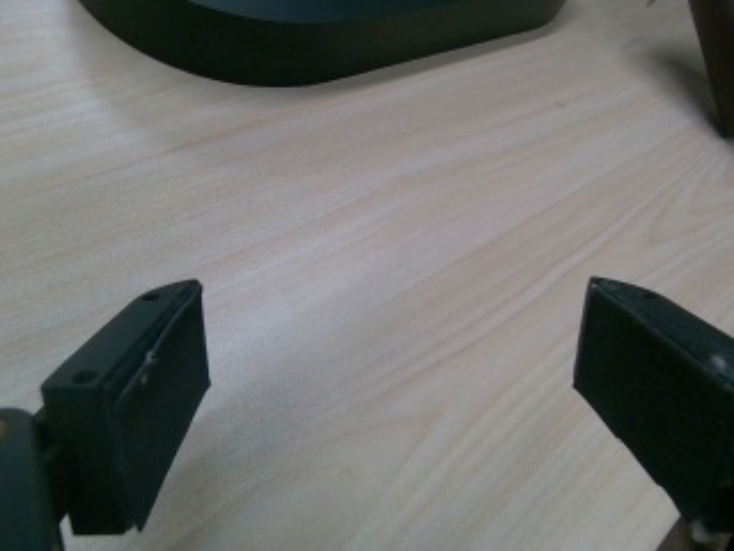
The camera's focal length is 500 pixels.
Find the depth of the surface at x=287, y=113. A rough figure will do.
0.19 m.

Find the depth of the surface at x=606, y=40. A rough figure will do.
0.30 m.

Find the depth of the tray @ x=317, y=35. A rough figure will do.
0.18 m.

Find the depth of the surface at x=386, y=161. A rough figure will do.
0.20 m.

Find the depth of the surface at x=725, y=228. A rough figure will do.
0.25 m.

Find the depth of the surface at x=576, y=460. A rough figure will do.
0.16 m.

